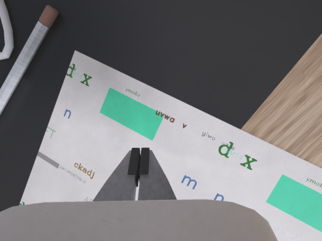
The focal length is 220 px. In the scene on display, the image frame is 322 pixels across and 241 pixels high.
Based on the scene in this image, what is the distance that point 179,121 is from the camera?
0.152m

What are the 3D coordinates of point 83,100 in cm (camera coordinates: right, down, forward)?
(-6.1, -1.6, 17.2)

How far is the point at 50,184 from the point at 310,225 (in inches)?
7.61

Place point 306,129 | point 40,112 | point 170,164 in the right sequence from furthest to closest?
point 40,112 > point 170,164 > point 306,129

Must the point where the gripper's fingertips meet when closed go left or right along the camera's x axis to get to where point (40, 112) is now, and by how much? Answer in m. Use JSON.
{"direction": "left", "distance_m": 0.089}

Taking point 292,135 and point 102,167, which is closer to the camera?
point 292,135

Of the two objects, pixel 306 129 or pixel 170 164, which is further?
pixel 170 164

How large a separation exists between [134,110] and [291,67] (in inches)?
4.13

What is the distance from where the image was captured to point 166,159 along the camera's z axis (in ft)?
0.515

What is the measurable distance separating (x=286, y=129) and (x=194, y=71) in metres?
0.068

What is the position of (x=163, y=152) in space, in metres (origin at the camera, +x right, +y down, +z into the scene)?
(0.001, 0.023, 0.157)

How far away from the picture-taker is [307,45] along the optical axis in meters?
0.129

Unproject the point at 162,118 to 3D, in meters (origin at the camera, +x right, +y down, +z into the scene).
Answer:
(0.001, -0.002, 0.155)

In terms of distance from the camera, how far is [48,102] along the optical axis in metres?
0.181

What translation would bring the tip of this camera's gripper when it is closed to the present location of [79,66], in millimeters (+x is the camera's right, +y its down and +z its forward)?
(-52, -62, 42)

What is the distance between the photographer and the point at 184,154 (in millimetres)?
153

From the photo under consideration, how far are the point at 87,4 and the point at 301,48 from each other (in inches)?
5.91

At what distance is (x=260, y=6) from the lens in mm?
134

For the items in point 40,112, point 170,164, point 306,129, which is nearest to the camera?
point 306,129

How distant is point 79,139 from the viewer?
0.175m

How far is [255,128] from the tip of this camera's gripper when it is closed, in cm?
7.5

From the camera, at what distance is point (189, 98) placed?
0.491ft

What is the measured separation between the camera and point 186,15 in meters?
0.146

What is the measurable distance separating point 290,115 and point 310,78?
0.024 meters

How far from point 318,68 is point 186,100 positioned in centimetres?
8.0
